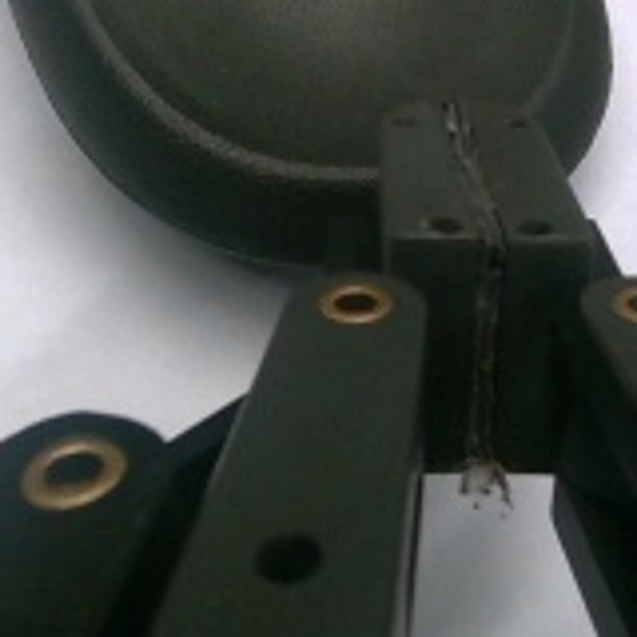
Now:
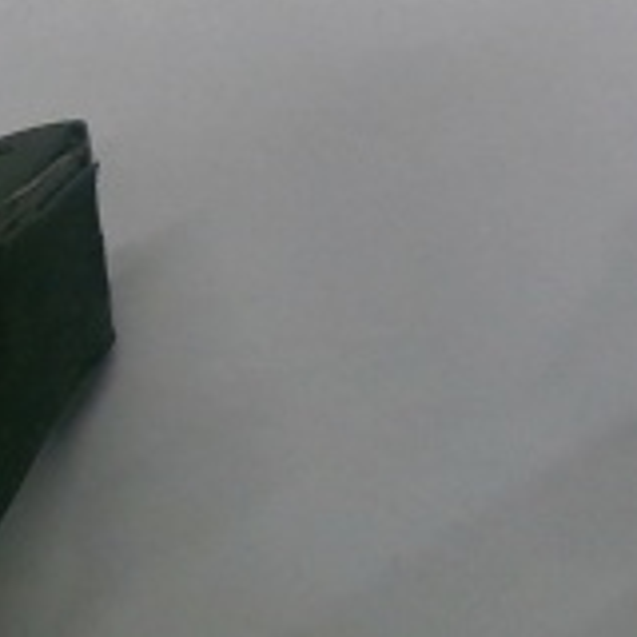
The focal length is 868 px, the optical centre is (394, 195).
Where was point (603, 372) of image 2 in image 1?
out of view
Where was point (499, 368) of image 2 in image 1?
out of view
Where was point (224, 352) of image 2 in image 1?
out of view
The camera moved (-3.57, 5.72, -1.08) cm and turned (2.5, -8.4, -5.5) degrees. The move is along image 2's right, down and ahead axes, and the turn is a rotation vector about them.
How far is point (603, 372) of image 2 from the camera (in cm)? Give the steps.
Match in image 1: out of view, so can't triangulate
Depth ≈ 10.0 cm
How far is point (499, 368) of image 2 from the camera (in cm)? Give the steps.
Match in image 1: out of view, so can't triangulate
Depth ≈ 10.0 cm
